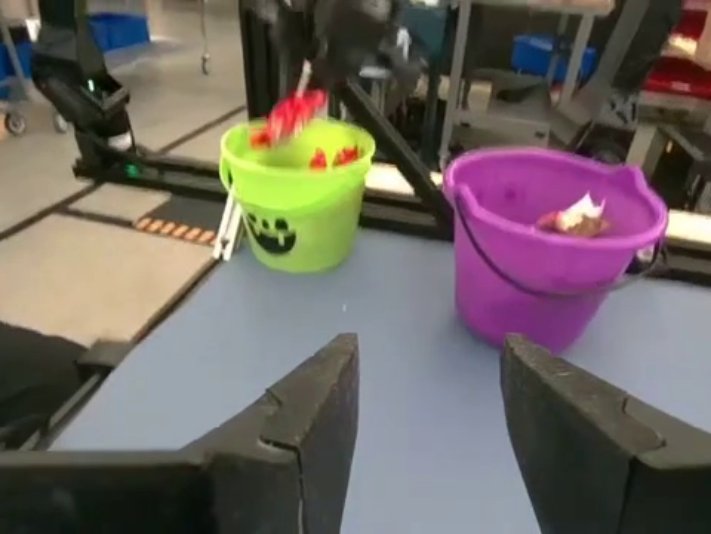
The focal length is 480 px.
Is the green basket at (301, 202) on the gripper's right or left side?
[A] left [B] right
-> A
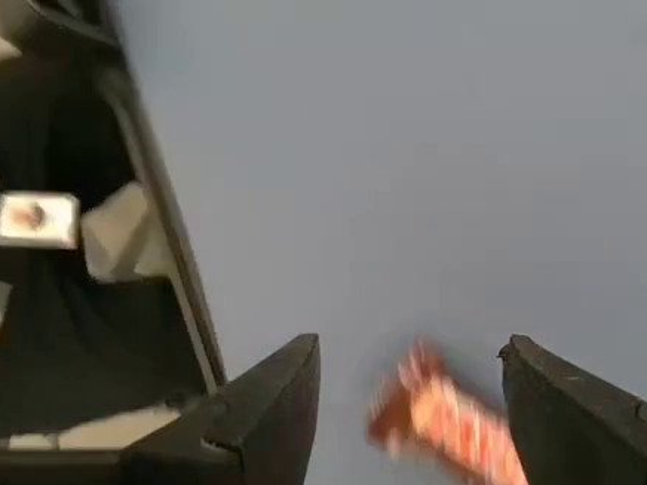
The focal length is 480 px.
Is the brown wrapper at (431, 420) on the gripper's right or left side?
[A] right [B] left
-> A
